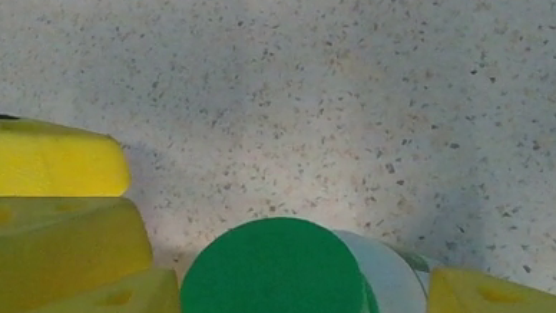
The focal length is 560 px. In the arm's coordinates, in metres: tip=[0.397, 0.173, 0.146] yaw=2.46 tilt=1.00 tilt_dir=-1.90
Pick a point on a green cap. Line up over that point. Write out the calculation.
Green cap: at (274, 307)
Going straight down, the gripper lands at: (355, 305)
Error right in the image ≈ -0.017 m
Error up in the image ≈ 0.000 m
Image right, in the arm's axes = (cos(yaw), sin(yaw)) = (cos(2.46), sin(2.46)) = (-0.777, 0.630)
Image up, in the arm's axes = (-sin(yaw), cos(yaw)) = (-0.630, -0.777)
Move = error right × image right + error up × image up = -0.017 × (-0.777, 0.630) + 0.000 × (-0.630, -0.777) = (0.013, -0.011) m
Goal = tip + move = (0.397, 0.173) + (0.013, -0.011) = (0.410, 0.162) m
Length of the move = √(0.013² + (-0.011)²) = 0.017 m
Lined up before the move (within 0.02 m)? 0.017 < 0.02, so yes
